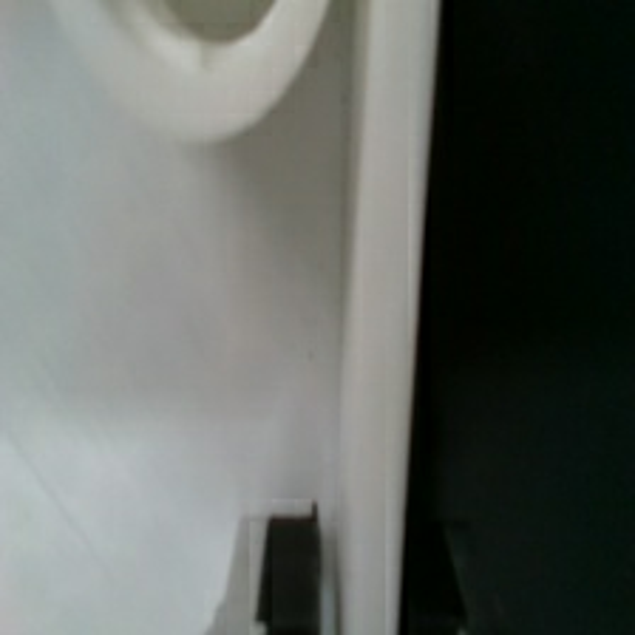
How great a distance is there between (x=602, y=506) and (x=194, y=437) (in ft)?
0.27

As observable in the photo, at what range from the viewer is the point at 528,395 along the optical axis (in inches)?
2.99

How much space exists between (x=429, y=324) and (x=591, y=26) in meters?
0.04

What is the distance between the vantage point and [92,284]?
0.238 ft

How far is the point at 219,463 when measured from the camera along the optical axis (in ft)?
0.25

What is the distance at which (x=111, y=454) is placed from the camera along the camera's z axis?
0.249ft

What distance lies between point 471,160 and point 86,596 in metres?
0.08

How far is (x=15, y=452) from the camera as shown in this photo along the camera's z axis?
0.249 ft

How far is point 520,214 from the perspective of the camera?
2.77 inches

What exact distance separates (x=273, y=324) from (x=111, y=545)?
0.04 meters

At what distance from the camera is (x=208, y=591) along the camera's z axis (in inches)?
3.18

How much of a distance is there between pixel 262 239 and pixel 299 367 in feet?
0.04

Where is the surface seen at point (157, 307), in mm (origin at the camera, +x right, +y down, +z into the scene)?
(-29, 0, 79)

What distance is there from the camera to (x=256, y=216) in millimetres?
69

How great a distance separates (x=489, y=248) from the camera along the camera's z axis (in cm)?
7.2

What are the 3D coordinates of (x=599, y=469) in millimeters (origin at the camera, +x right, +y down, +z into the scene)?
(56, 18, 91)

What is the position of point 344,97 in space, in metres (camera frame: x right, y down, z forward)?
(0.003, -0.018, 0.066)
